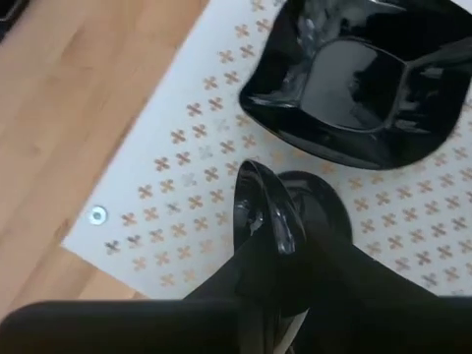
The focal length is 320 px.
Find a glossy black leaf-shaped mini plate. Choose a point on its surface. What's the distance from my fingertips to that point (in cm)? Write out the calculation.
Where the fingertips would meet: pixel (294, 232), depth ~ 10.9 cm
Glossy black leaf-shaped mini plate: pixel (399, 45), depth ~ 14.4 cm
Forward = object depth - fingertip depth = 14.4 - 10.9 = 3.5 cm
Right of the fingertips ~ 5.2 cm
Down from the fingertips ~ -7.9 cm
Distance = sqrt(forward**2 + right**2 + down**2) = sqrt(3.5**2 + 5.2**2 + (-7.9)**2) = 10.1 cm
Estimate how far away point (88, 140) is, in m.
0.293
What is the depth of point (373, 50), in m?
0.145
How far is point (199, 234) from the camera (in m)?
0.154
